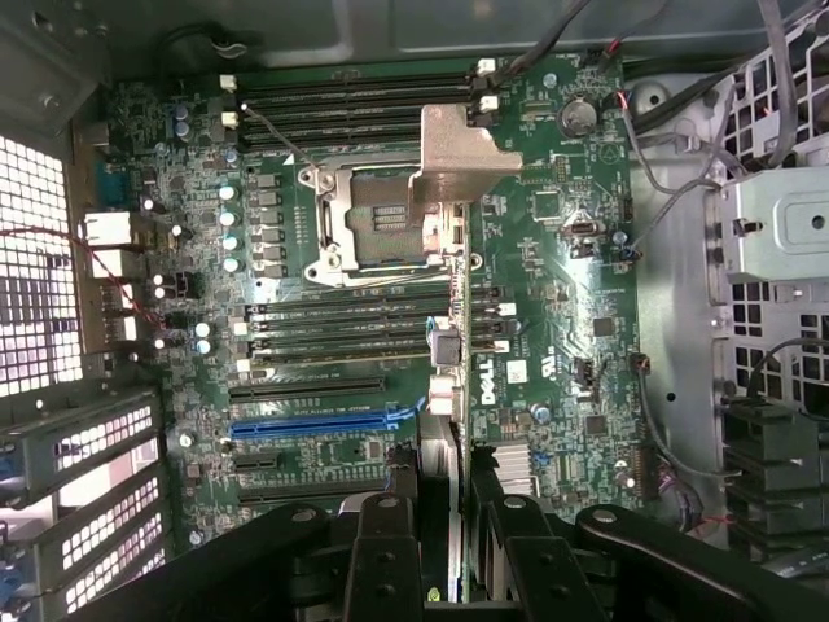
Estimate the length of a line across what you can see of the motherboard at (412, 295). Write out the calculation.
Physical span ≈ 28.0 cm
Edges: (154, 315), (633, 278)
Apparent span = sqrt((633 - 154)^2 + (315 - 278)^2) = 480 px
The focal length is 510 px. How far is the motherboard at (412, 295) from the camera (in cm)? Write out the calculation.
Distance = focal length * physical span / apparent span = 510 * 28.0 / 480 = 29.8 cm
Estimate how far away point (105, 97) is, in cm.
29.0
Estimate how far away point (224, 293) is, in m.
0.296
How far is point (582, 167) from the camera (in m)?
0.299
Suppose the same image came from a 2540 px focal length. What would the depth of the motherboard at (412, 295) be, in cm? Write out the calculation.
Distance = focal length * physical span / apparent span = 2540 * 28.0 / 480 = 148.2 cm
